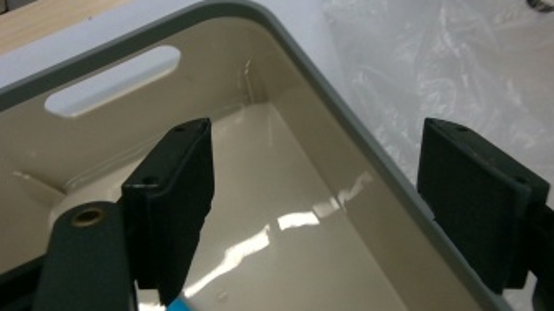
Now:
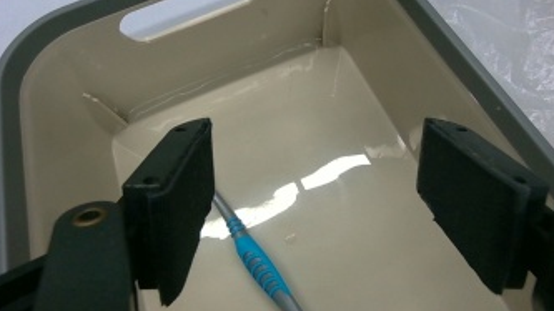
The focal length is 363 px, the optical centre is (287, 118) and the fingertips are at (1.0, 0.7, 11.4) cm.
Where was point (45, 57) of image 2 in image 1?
out of view
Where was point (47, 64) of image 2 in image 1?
out of view
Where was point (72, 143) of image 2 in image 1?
[0, 223]
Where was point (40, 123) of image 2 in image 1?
out of view
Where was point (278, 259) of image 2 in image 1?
out of view
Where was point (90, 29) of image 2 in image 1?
[13, 112]
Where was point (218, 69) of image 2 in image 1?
[153, 133]
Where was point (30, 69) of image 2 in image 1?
out of view
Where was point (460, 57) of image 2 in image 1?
[344, 117]
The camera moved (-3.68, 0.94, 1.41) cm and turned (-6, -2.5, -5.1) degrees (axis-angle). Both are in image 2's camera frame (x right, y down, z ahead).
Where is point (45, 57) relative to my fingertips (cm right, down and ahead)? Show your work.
Match in image 1: out of view, so can't triangulate
Depth by eye ≈ 18.2 cm
Right of the camera ≈ -12.3 cm
Down from the camera ≈ -3.1 cm
From the fingertips = (right, down, depth) - fingertips = (-12.3, -3.1, 18.2) - (1.0, 0.7, 11.4) = (-13.3, -3.8, 6.8) cm
Would closing now pinch that exact spot? no
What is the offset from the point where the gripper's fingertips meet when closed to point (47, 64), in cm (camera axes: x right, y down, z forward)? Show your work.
Match in image 1: out of view, so can't triangulate
Depth by eye ≈ 18.3 cm
Right of the camera ≈ -12.3 cm
Down from the camera ≈ -2.8 cm
From the fingertips = (right, down, depth) - fingertips = (-12.3, -2.8, 18.3) - (1.0, 0.7, 11.4) = (-13.3, -3.5, 6.9) cm
Would closing now pinch that exact spot? no
